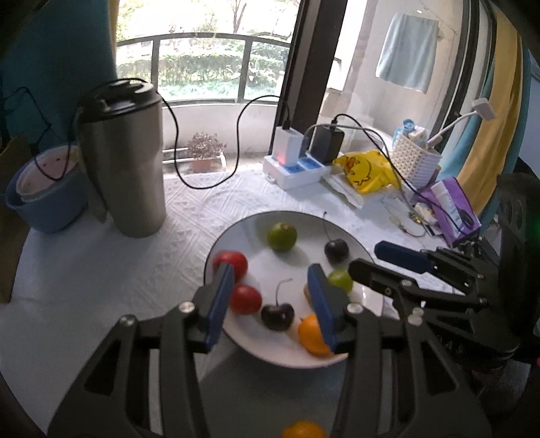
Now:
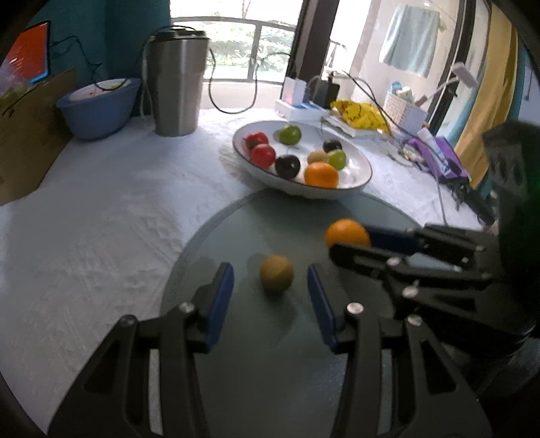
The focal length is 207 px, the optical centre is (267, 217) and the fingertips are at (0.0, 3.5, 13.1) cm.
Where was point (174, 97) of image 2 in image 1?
[126, 199]
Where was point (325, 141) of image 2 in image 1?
[328, 242]
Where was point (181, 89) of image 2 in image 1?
[133, 188]
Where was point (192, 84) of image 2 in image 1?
[146, 177]
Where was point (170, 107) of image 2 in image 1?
[124, 209]
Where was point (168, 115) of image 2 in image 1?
[124, 217]
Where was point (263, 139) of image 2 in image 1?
[242, 267]
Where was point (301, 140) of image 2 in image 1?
[297, 241]
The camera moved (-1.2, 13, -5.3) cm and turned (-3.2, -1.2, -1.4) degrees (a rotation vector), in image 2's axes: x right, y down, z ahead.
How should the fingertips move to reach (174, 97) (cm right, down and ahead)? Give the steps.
Same point in image 1: (126, 199)
Lens distortion: too large to triangulate
Depth ~ 22.8 cm
Right of the camera ~ -12.7 cm
Down from the camera ~ -16.4 cm
Offset = (right, down, depth) - fingertips = (-12.7, -16.4, 22.8) - (0.0, 3.5, 13.1) = (-12.7, -19.9, 9.7) cm
Between the fingers? no
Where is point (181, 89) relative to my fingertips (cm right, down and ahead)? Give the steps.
Same point in image 1: (133, 188)
Lens distortion: too large to triangulate
Depth ~ 22.4 cm
Right of the camera ~ -11.7 cm
Down from the camera ~ -17.3 cm
Offset = (right, down, depth) - fingertips = (-11.7, -17.3, 22.4) - (0.0, 3.5, 13.1) = (-11.7, -20.8, 9.3) cm
Between the fingers? no
